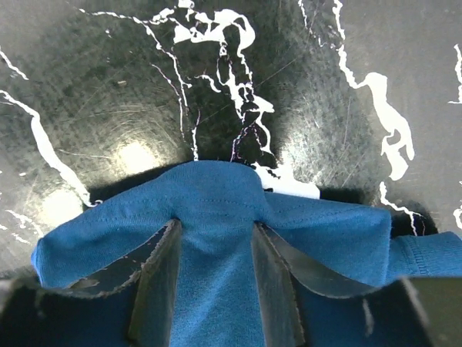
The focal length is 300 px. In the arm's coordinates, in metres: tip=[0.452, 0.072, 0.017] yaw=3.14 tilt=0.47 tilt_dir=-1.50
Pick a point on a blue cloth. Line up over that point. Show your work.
Blue cloth: at (218, 198)
Spot straight below the gripper: (215, 227)
Offset right in the image ≈ 0.002 m
Offset up in the image ≈ 0.020 m
Image right, in the arm's axes = (cos(yaw), sin(yaw)) = (cos(3.14), sin(3.14)) = (-1.000, 0.002)
Image up, in the arm's axes = (-sin(yaw), cos(yaw)) = (-0.002, -1.000)
Move = offset right × image right + offset up × image up = 0.002 × (-1.000, 0.002) + 0.020 × (-0.002, -1.000) = (-0.002, -0.020) m
Target = tip + move = (0.452, 0.072) + (-0.002, -0.020) = (0.450, 0.052) m
Length of the move = √((-0.002)² + (-0.020)²) = 0.02010 m
Lined up to begin with (within 0.02 m)? 0.02010 ≥ 0.02, so no
